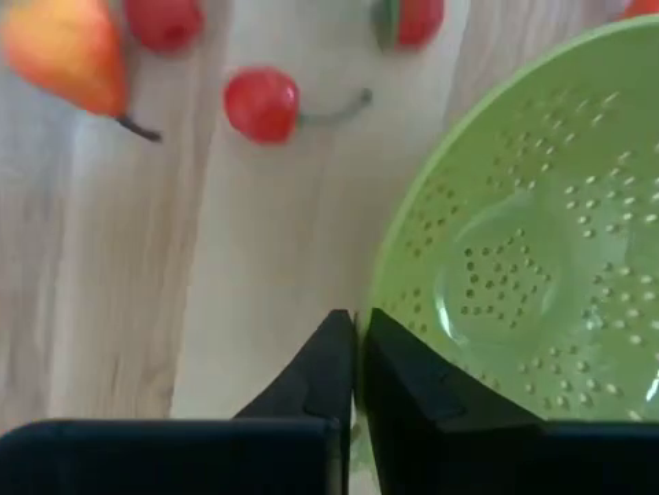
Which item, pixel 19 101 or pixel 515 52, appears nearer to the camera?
pixel 19 101

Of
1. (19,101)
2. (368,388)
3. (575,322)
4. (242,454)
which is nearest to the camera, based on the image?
(242,454)

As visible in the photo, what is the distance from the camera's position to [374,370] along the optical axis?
3.33 inches

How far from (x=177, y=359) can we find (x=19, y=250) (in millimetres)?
63

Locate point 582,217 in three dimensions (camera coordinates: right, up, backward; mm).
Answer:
(83, 10, -146)

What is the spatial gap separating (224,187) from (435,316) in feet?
0.277

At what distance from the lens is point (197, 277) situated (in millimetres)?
158

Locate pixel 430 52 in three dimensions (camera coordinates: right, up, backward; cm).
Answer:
(3.8, 7.4, -16.9)

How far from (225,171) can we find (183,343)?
0.064 meters

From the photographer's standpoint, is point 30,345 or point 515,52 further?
point 515,52

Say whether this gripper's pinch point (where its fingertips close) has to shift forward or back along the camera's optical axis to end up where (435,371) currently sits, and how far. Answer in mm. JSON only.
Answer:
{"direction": "back", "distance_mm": 38}

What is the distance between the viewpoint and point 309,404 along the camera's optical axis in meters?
0.061

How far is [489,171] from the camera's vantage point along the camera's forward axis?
13.2 centimetres

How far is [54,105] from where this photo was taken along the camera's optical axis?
13.5cm

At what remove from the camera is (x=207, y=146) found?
0.151 meters

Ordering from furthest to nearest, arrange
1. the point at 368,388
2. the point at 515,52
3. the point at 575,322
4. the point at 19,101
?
the point at 515,52, the point at 575,322, the point at 19,101, the point at 368,388

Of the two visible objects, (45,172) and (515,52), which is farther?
(515,52)

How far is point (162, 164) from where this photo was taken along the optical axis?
148 millimetres

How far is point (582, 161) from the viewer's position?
0.136 metres

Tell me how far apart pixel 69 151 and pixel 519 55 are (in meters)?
0.171

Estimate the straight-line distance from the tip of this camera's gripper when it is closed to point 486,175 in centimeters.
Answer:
6.1

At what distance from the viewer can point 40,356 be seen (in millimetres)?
147

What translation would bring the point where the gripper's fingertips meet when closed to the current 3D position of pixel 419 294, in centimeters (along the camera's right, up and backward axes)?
(2.1, 0.5, -3.2)

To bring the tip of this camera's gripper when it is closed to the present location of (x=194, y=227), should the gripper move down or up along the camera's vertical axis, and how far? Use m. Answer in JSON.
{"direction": "up", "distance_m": 0.027}

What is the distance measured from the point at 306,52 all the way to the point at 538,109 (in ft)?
0.263

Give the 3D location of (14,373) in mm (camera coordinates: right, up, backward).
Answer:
(-106, -42, -145)
